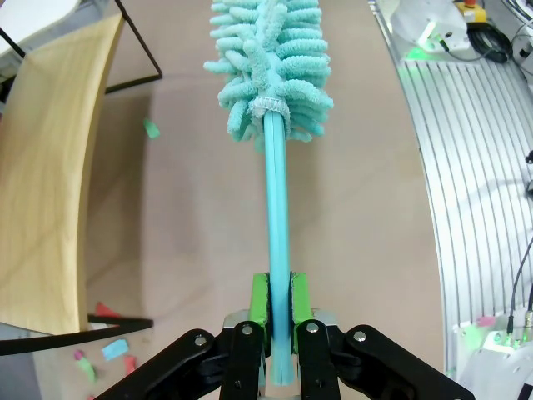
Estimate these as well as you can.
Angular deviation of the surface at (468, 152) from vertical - 90 degrees
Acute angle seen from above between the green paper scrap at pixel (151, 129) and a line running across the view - 57 degrees
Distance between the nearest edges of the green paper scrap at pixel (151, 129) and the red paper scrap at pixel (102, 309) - 26 centimetres
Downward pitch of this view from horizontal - 74 degrees
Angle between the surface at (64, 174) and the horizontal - 0 degrees
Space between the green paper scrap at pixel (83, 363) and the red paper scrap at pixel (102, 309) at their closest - 8 centimetres
